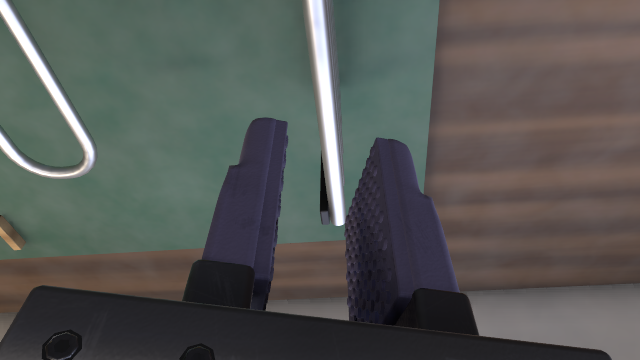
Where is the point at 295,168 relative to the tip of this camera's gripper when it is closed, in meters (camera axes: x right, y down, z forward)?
(-0.020, -0.008, 0.217)

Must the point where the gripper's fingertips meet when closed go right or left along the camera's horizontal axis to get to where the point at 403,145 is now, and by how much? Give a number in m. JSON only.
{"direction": "right", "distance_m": 0.024}

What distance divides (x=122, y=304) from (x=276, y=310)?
459 millimetres

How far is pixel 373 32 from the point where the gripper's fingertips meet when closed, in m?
0.17

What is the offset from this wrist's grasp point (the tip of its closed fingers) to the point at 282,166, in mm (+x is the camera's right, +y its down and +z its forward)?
(-9, -2, -28)

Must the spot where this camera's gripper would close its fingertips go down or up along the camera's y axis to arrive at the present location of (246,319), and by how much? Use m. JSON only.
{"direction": "down", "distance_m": 0.022}

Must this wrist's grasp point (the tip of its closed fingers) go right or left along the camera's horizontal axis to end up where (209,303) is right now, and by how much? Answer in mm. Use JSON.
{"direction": "left", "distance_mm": 18}

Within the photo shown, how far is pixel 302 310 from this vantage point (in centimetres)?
49.6

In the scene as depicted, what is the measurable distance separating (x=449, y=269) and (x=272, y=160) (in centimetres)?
4.8

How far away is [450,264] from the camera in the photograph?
0.295 feet

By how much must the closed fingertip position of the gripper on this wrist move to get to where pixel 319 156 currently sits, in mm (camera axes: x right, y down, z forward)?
(0, -18, 208)

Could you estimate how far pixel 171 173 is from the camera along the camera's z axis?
13.94 inches

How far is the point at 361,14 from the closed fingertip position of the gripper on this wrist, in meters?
0.17

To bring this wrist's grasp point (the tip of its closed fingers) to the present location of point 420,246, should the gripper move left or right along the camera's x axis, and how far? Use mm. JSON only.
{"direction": "right", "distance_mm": 22}

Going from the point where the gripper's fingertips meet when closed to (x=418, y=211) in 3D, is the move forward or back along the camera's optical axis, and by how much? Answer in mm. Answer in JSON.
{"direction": "back", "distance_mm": 32}

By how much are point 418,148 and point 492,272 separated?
213mm

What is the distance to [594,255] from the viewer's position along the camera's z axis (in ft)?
1.44

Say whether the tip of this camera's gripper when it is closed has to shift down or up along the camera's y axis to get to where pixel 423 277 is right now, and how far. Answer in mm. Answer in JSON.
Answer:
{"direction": "down", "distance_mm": 21}

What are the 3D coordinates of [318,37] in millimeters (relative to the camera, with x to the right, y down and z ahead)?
(-1, -48, 142)

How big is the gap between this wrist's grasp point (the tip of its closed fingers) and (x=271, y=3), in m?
0.17
